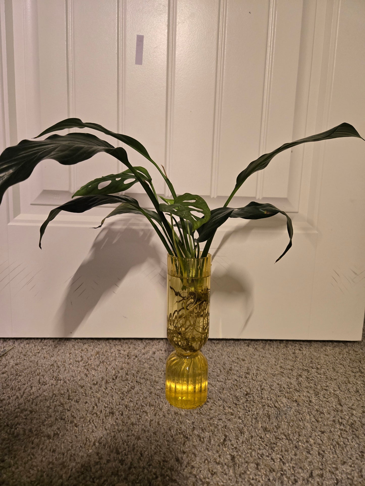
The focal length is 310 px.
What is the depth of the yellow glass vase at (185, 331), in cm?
61.2
